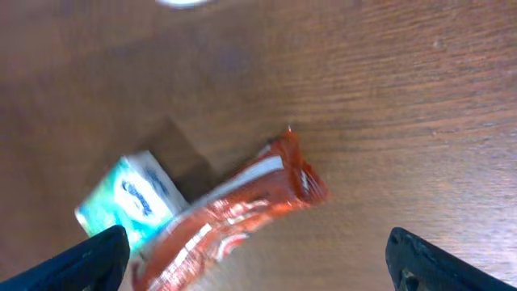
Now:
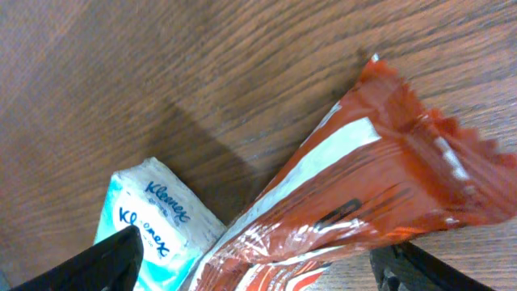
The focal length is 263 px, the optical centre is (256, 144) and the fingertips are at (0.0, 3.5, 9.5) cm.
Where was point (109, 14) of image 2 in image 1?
[139, 54]
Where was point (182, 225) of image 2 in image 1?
[164, 196]
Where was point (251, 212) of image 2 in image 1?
[212, 194]
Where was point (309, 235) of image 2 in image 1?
[243, 207]
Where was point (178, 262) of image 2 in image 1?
[155, 220]
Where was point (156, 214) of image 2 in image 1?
[149, 187]
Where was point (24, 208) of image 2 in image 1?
out of view
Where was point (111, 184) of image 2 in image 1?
[120, 163]
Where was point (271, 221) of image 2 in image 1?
[225, 198]
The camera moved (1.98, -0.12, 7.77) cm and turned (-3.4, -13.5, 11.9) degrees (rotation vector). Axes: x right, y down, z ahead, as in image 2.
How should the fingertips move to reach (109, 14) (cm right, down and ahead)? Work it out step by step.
Same point in image 1: (139, 54)
Lens distortion: small
Corrected for the turn = (139, 54) rotated by (3.4, 13.5, -11.9) degrees = (189, 63)
Parallax in x = 189 - 109 = 80 px
Pixels from centre = 189 - 256 = -67 px
Depth = (focal length · move right - pixels from centre · move ahead) / parallax = (263 · 1.98 - (-67) · 7.77) / 80 = (520.74 - (-520.59)) / 80 = 1041.33 / 80 = 13.0 cm
Right of the camera = (x - centre x) · depth / focal length = (109 - 256) · 13.0 / 263 = -7.3 cm
Down from the camera = (y - centre y) · depth / focal length = (14 - 144) · 13.0 / 263 = -6.4 cm
Offset = (right, down, depth) - fingertips = (-7.3, -6.4, 13.0) - (0.0, 3.5, 9.5) = (-7.3, -9.9, 3.5) cm
Between the fingers? no
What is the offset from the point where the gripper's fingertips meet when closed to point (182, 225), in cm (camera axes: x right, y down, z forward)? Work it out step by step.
Same point in image 1: (164, 196)
Lens distortion: small
Corrected for the turn = (164, 196) rotated by (3.4, 13.5, -11.9) degrees = (240, 189)
Parallax in x = 240 - 182 = 58 px
Pixels from centre = 240 - 256 = -16 px
Depth = (focal length · move right - pixels from centre · move ahead) / parallax = (263 · 1.98 - (-16) · 7.77) / 58 = (520.74 - (-124.32)) / 58 = 645.06 / 58 = 11.1 cm
Right of the camera = (x - centre x) · depth / focal length = (182 - 256) · 11.1 / 263 = -3.1 cm
Down from the camera = (y - centre y) · depth / focal length = (225 - 144) · 11.1 / 263 = 3.4 cm
Offset = (right, down, depth) - fingertips = (-3.1, 3.4, 11.1) - (0.0, 3.5, 9.5) = (-3.1, -0.1, 1.6) cm
Between the fingers? maybe
